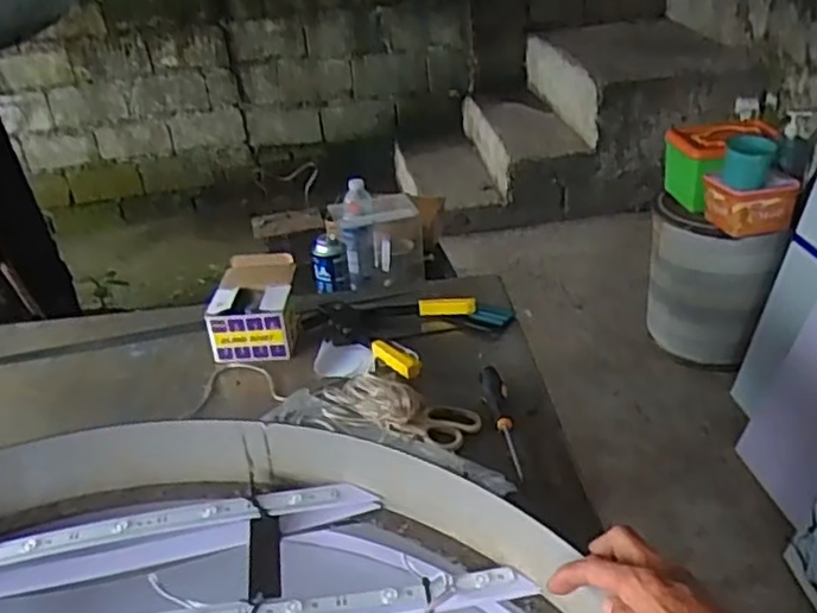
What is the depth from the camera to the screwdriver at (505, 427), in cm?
92.5
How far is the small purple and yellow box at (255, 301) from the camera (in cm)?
117.1
